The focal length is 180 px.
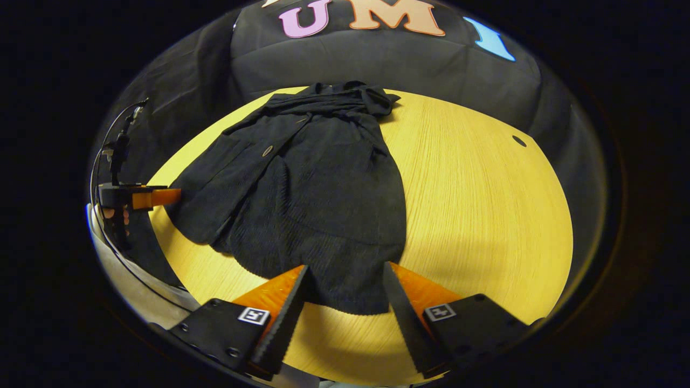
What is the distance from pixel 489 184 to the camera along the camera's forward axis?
0.651ft

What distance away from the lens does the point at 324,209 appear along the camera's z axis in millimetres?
186

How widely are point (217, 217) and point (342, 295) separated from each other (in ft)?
0.597

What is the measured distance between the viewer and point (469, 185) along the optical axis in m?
0.198

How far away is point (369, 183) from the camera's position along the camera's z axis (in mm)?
206

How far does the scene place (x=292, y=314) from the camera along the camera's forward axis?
0.080m

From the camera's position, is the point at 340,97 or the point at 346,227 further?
the point at 340,97

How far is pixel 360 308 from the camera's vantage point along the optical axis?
0.126m

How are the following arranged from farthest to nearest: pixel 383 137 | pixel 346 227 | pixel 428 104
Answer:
pixel 428 104
pixel 383 137
pixel 346 227

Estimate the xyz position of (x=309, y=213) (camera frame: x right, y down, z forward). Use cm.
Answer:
(-3.2, 0.3, 18.2)

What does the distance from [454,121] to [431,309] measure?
44.7 cm

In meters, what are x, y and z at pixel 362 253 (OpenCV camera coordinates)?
(0.020, 0.043, 0.156)

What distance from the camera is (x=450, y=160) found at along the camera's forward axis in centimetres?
22.8

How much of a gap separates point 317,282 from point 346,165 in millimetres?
161

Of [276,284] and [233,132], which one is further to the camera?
[233,132]

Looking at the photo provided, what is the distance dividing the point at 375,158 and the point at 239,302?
0.235 meters

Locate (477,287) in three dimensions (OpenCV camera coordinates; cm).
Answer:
(14.0, 8.9, 12.3)

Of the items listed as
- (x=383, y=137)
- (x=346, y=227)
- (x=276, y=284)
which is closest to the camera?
(x=276, y=284)

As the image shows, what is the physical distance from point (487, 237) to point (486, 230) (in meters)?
0.010

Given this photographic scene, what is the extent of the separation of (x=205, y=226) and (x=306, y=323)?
18.3cm

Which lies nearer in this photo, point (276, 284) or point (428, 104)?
point (276, 284)

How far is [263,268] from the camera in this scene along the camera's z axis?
153 mm

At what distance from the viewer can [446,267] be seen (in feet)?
0.469
